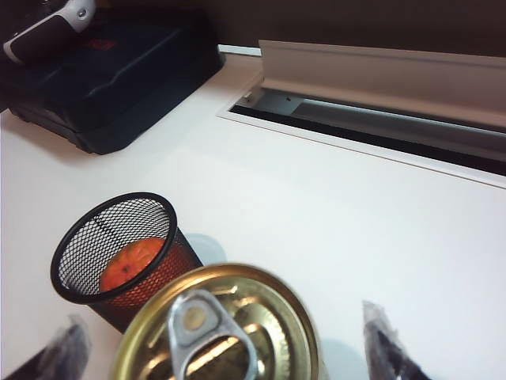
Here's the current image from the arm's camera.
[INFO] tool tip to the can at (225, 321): 3 mm
